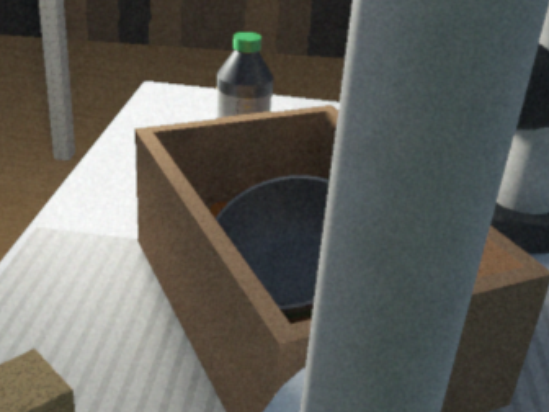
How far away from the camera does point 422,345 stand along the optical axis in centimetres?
26.0

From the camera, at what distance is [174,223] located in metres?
0.55

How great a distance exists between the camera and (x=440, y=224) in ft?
0.76

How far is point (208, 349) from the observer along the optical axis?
1.689 ft

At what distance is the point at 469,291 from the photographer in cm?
26.1

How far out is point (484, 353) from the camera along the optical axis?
1.572 ft

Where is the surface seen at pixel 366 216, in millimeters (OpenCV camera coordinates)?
(31, 4, 239)

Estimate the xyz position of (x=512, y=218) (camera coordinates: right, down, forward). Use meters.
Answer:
(0.234, 0.012, 0.699)

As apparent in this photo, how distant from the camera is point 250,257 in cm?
58.9

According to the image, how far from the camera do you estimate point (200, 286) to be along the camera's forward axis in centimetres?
50.9

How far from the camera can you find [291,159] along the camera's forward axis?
0.69 m
